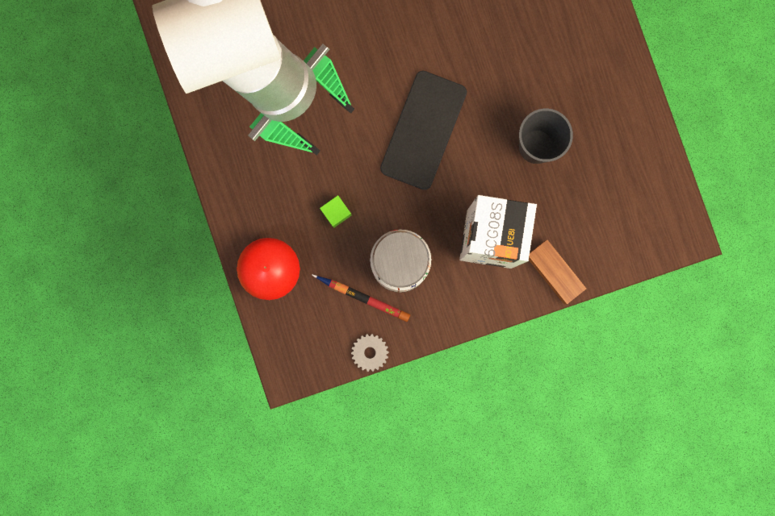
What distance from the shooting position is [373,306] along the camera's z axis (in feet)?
5.363

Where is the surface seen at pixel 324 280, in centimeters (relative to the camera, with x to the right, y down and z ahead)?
(-8.5, 3.1, 163.5)

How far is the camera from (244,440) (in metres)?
2.261

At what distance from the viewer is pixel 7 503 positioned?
2.256 meters

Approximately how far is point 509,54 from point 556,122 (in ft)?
0.450

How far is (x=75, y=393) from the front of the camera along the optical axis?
226.6 centimetres

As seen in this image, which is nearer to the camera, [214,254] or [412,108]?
[412,108]

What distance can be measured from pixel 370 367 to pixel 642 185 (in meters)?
0.447

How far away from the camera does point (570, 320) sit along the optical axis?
227.3 centimetres

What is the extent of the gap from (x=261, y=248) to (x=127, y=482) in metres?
0.869

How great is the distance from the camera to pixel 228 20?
44.35 inches

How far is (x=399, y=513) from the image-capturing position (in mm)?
2254

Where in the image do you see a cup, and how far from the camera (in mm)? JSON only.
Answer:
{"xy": [545, 136], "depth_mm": 1651}

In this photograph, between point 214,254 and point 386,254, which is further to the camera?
point 214,254

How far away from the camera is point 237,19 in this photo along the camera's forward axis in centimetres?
112.6

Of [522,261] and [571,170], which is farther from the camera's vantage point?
[571,170]

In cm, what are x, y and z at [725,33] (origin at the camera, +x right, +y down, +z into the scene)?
(64.5, -43.0, 230.2)

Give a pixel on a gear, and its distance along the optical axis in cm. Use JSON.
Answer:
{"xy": [362, 356], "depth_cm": 162.9}

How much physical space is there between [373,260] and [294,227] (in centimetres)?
17.7
